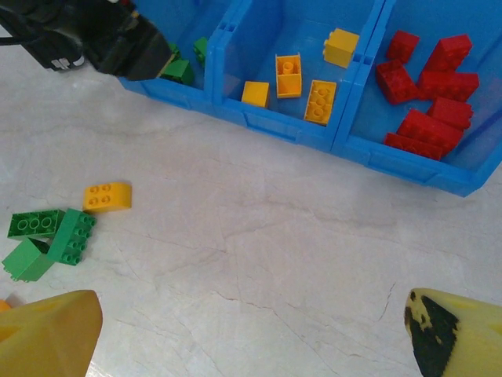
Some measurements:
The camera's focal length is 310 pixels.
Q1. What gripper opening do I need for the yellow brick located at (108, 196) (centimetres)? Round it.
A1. 3 centimetres

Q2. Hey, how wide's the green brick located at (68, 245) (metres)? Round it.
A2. 0.04 metres

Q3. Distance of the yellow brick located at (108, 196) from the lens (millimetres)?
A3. 387 millimetres

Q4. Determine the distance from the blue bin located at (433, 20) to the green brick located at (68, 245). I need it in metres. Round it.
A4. 0.53 metres

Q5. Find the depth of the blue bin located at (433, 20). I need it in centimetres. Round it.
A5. 39 centimetres

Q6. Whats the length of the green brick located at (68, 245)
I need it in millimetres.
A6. 61 millimetres

